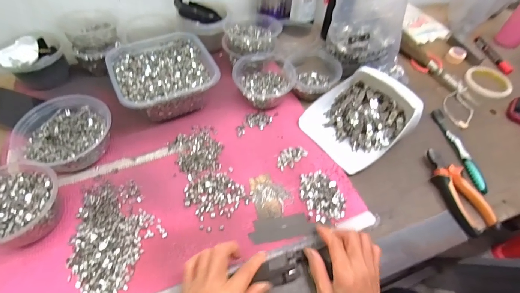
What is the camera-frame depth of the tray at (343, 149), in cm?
50.8
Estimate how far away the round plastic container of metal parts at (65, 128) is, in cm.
45.5
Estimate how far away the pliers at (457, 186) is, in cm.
46.5
